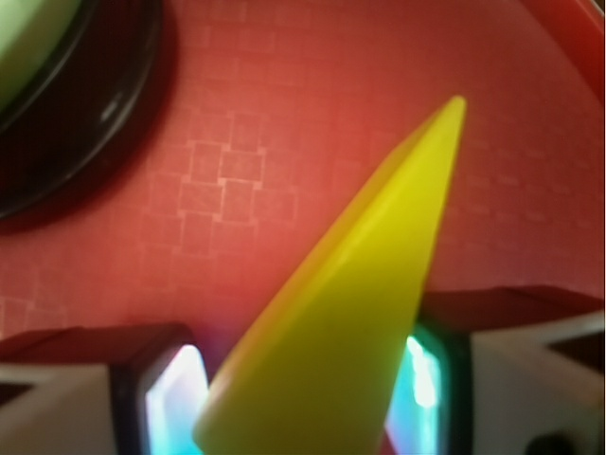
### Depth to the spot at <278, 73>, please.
It's roughly 3.0 inches from the lens.

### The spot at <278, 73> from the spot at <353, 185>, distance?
Roughly 1.3 inches.

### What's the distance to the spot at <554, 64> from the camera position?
Its depth is about 3.2 inches.

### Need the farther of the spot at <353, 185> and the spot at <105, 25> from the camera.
It would be the spot at <353, 185>.

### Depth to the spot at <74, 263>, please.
Approximately 2.7 inches.

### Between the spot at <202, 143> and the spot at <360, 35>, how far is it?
About 2.0 inches, straight-line.

